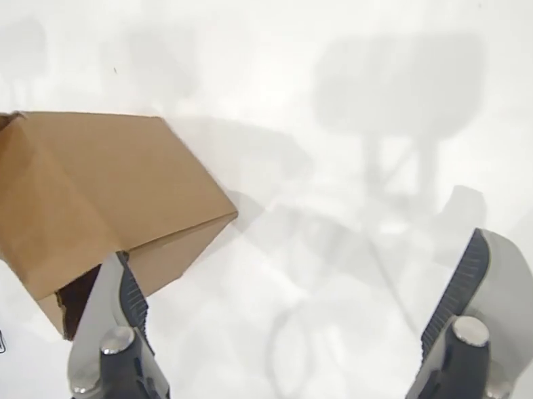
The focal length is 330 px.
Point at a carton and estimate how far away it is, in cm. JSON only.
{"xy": [52, 192], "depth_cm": 12.5}
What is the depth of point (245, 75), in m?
0.168
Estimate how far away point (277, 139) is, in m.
0.170
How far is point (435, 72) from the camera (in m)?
0.135
